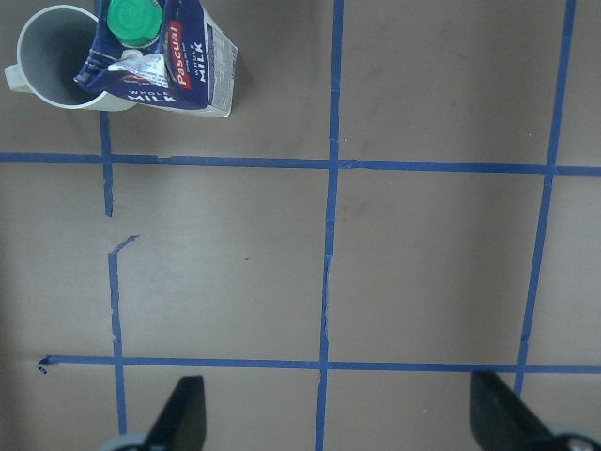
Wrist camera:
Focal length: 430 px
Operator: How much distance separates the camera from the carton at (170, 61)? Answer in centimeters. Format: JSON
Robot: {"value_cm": 27.5}
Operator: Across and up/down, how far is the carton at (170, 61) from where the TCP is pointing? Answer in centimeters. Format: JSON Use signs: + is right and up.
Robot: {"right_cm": -9.6, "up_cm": 15.1}
